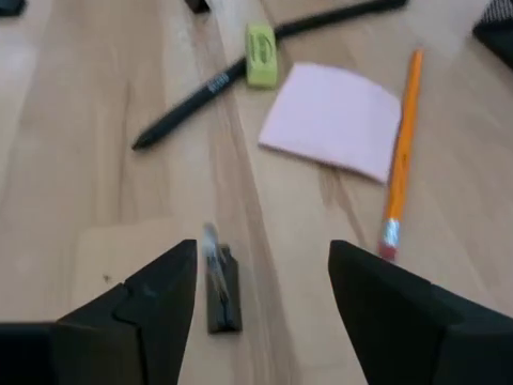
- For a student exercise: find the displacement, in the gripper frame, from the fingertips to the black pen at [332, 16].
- 7.3 cm to the right, 9.2 cm up, 21.4 cm forward
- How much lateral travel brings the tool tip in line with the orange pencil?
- 8.8 cm to the right
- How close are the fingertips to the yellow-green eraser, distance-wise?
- 16.6 cm
